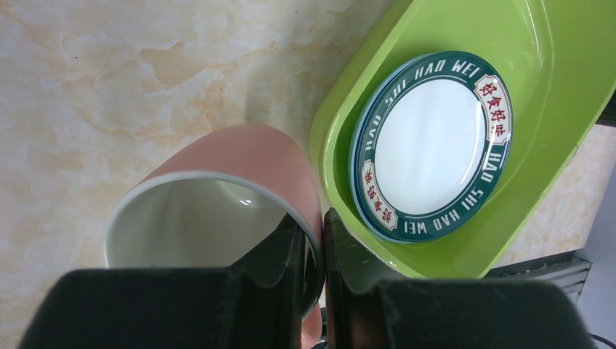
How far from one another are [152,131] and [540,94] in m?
0.456

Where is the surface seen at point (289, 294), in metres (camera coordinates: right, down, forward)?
(-0.005, 0.027, 0.072)

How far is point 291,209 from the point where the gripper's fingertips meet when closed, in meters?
0.039

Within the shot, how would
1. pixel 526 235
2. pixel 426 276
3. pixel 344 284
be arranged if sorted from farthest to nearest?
pixel 526 235, pixel 426 276, pixel 344 284

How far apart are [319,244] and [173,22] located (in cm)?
19.7

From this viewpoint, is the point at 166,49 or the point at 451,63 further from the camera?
the point at 451,63

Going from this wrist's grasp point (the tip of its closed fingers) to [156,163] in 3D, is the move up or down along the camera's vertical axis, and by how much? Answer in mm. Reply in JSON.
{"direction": "up", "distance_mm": 28}

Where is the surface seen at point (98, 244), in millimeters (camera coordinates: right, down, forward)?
(-164, 53, 237)

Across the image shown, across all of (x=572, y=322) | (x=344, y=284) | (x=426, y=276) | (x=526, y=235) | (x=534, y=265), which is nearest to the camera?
(x=572, y=322)

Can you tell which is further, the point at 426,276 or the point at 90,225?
the point at 426,276

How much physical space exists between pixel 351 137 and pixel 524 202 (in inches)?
9.19

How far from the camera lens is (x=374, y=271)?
0.251 ft

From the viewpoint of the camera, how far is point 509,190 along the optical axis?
1.242 feet

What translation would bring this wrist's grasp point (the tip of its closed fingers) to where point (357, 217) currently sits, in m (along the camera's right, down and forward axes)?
(0.043, 0.021, 0.150)

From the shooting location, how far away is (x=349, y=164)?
0.286 metres

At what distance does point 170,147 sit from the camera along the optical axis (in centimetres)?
24.2

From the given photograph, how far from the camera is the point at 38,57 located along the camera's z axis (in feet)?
0.635

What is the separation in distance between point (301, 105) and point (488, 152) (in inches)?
9.11

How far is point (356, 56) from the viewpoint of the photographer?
0.889ft

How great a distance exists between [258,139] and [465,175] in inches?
11.85

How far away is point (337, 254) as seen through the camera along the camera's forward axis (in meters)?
0.090

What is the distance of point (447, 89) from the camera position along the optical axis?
32.0 cm

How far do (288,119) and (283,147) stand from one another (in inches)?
5.14

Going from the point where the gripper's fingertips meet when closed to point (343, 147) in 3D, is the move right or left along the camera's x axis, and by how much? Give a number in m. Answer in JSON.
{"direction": "right", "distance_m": 0.029}

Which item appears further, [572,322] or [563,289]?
[563,289]

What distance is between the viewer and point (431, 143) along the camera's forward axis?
1.112 feet

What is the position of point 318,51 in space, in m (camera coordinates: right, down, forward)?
(0.005, -0.107, 0.273)
